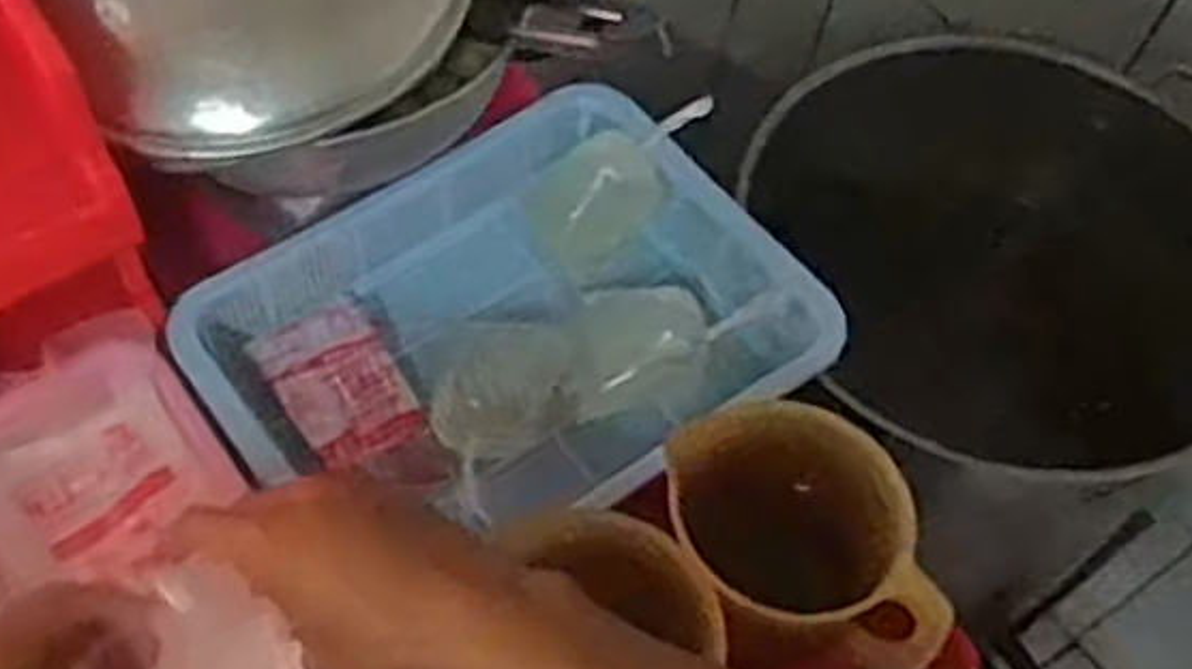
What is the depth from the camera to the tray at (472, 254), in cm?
72.4
